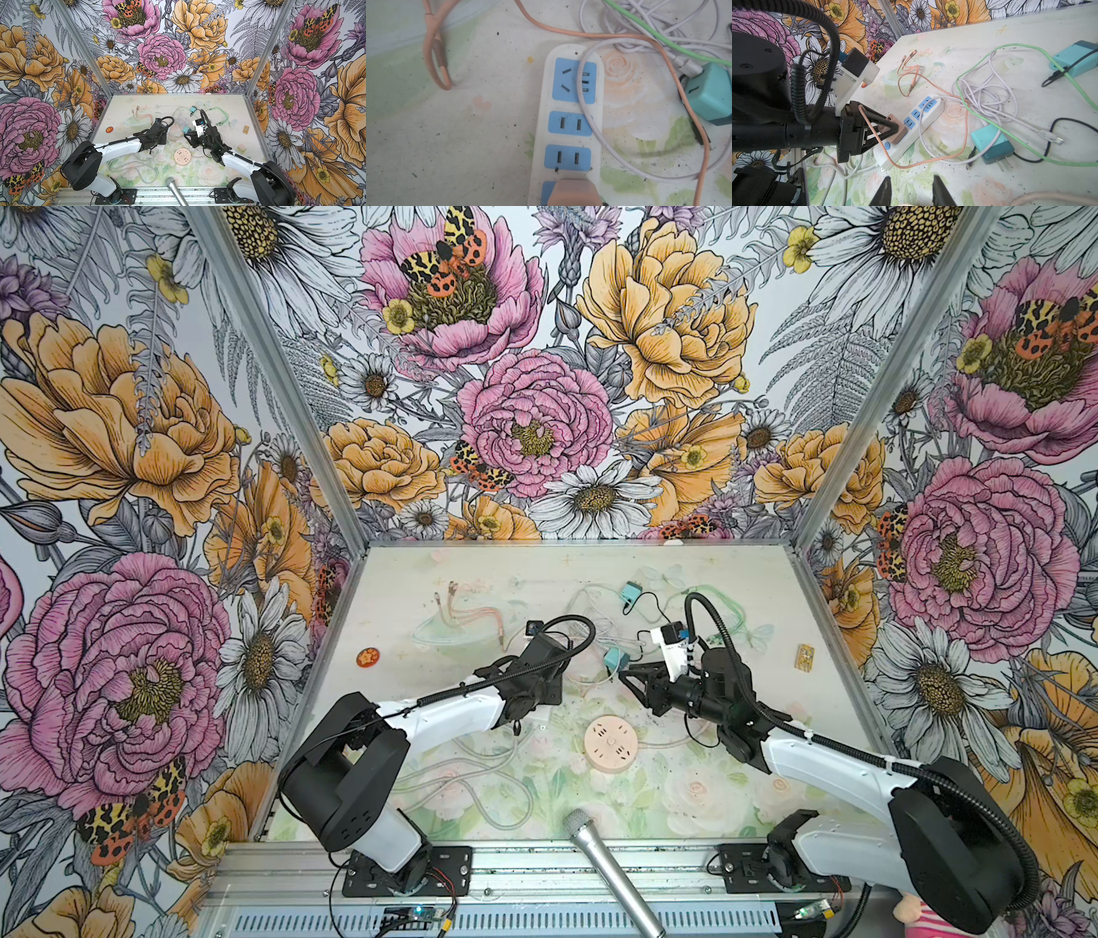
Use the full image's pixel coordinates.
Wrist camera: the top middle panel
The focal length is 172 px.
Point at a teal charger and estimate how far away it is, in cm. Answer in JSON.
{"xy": [711, 97], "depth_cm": 15.0}
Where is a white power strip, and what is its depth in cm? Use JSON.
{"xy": [593, 141], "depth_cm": 13.1}
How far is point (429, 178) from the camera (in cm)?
13.8
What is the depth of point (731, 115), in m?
0.153
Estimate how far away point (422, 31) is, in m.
0.158
